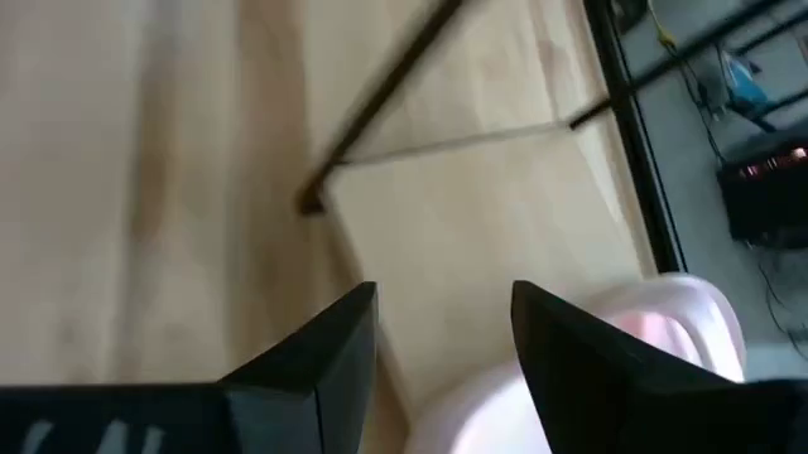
My fingers need to get to the pink slide at column 654, row 331. Left or right, up or down, forward or back, by how much each? right 0.123m, down 0.077m, forward 0.095m
